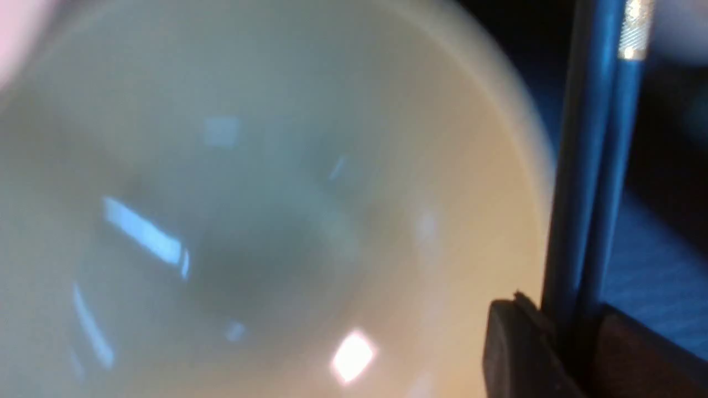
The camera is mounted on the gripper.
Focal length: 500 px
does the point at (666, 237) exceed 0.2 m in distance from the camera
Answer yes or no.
Yes
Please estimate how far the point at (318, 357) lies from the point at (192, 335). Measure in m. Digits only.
0.064
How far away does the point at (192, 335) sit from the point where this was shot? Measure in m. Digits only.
0.254
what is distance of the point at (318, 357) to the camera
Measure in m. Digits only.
0.261
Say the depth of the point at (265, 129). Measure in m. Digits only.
0.229
